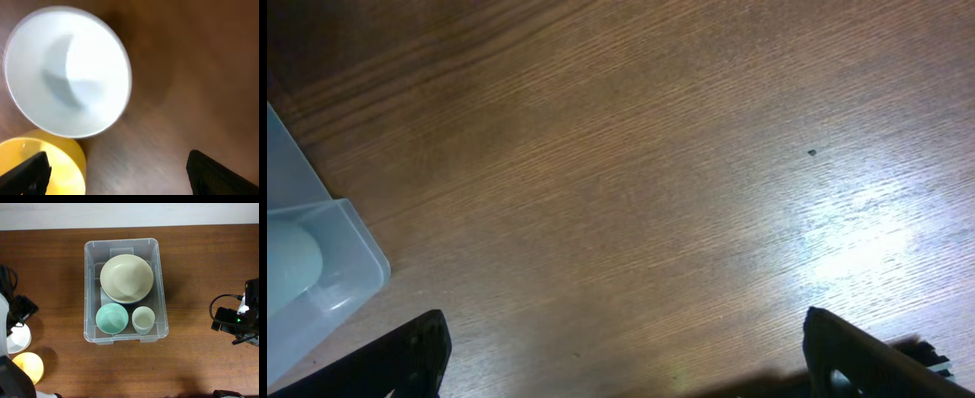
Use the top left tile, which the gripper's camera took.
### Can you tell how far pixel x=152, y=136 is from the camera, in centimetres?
22 centimetres

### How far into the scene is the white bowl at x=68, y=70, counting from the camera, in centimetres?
20 centimetres

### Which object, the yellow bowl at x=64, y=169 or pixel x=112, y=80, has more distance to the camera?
The yellow bowl at x=64, y=169

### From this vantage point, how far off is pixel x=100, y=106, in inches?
8 inches

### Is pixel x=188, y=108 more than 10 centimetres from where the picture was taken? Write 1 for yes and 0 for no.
1

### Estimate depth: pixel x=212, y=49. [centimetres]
19 centimetres

